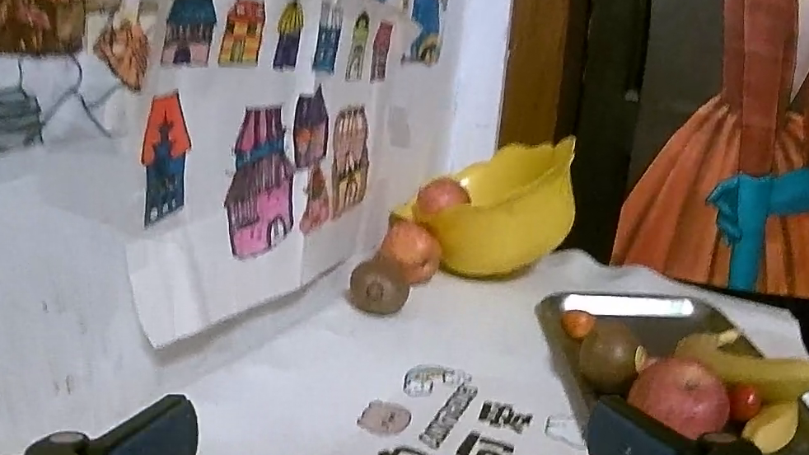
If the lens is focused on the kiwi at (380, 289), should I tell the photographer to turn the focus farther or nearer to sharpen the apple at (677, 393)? nearer
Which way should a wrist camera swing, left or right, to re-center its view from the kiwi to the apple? right
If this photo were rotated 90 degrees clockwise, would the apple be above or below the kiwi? below
